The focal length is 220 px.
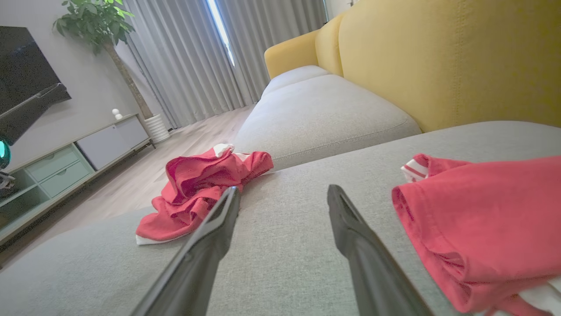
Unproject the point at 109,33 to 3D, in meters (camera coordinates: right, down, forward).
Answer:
(-2.074, -1.721, 2.506)

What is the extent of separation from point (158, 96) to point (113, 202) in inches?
100.32

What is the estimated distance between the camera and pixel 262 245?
0.228 metres

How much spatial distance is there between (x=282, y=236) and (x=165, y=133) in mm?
3370

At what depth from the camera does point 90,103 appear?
239.4 centimetres

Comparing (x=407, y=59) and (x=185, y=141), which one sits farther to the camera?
(x=185, y=141)

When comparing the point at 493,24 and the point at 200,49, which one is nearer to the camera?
the point at 493,24

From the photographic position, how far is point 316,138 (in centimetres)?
54.3

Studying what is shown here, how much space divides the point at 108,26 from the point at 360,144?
335.5 centimetres

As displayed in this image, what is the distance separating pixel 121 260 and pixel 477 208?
399 mm

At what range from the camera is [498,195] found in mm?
167

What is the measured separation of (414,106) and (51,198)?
2404 mm

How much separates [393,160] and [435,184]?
132mm

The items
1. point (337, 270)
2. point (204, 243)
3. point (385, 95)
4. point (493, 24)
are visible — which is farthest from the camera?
point (385, 95)

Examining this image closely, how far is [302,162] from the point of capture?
54.3cm

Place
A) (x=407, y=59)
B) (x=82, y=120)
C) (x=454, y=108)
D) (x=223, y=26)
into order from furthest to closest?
(x=223, y=26), (x=82, y=120), (x=407, y=59), (x=454, y=108)

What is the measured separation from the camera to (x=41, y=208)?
1524 millimetres

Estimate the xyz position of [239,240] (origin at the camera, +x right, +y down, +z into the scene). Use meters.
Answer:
(-0.047, 0.074, 0.245)

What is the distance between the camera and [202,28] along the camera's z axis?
10.026 feet

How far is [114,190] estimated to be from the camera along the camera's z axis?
185.2cm

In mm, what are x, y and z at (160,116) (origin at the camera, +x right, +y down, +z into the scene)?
(-1689, -826, 3001)

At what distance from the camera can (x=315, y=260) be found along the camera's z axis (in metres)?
0.194
